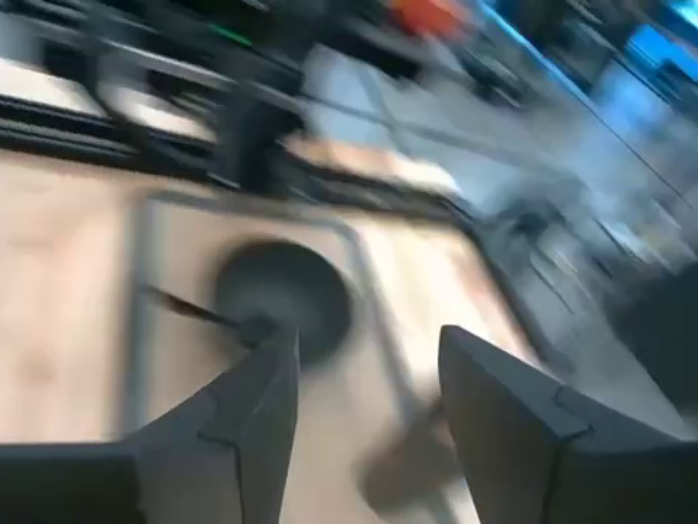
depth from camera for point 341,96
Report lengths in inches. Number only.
115.8

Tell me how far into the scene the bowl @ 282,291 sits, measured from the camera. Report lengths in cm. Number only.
47.2

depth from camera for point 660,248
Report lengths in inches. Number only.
112.5

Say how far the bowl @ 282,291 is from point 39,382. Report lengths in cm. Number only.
21.9

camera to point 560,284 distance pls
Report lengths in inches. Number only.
100.8

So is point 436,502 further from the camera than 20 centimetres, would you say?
yes

